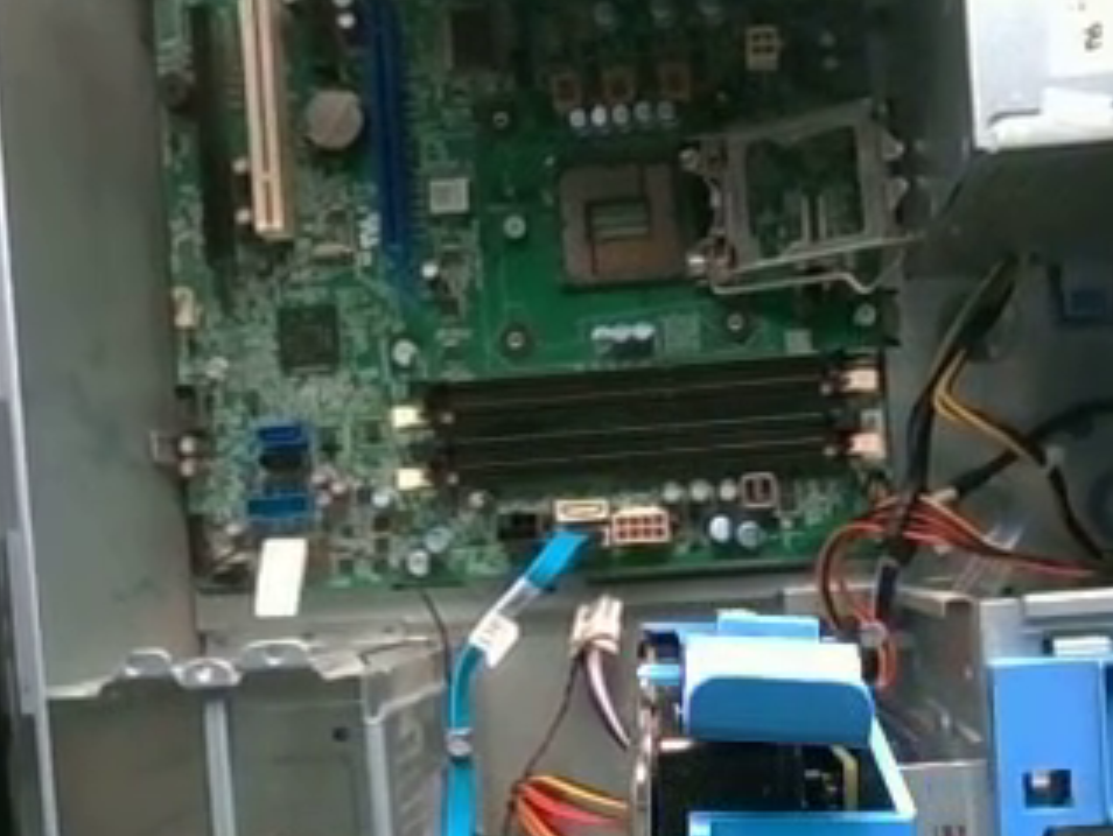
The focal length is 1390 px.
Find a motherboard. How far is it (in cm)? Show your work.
Position in the image: (530, 155)
Endpoints: (173, 237), (893, 202)
Size in pixels = sqrt((893 - 173)^2 + (237 - 202)^2) = 721 px
True size: about 24.4 cm
Distance from the camera = focal length * true size / size in pixels = 1390 * 24.4 / 721 = 47.0 cm
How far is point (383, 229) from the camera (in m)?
0.463
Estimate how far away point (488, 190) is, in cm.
46.9
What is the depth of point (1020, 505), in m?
0.467
